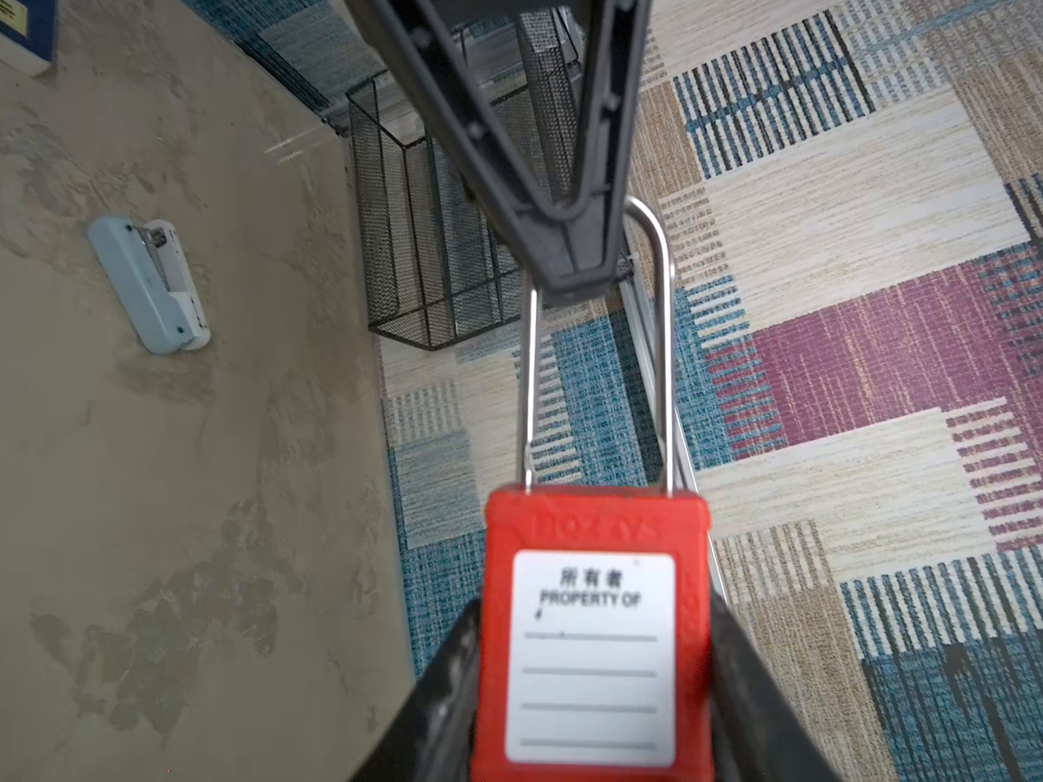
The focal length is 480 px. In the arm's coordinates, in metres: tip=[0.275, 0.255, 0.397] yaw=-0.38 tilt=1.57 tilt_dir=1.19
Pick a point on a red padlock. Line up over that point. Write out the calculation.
Red padlock: at (593, 712)
Going straight down, the gripper lands: left of the picture
Offset right in the picture ≈ -0.006 m (as if seen from straight overhead; perspective puts the point's pixel right of the landing spot)
Offset up in the picture ≈ -0.017 m
Picture right, in the arm's axes = (cos(yaw), sin(yaw)) = (cos(-0.38), sin(-0.38)) = (0.929, -0.371)
Picture up, in the arm's axes = (-sin(yaw), cos(yaw)) = (0.371, 0.929)
Move = offset right × picture right + offset up × picture up = -0.006 × (0.929, -0.371) + (-0.017) × (0.371, 0.929) = (-0.012, -0.014) m
Goal = tip + move = (0.275, 0.255) + (-0.012, -0.014) = (0.263, 0.241) m
Distance to move = √((-0.012)² + (-0.014)²) = 0.018 m
Already lined up (within 0.02 m)? 0.018 < 0.02, so yes
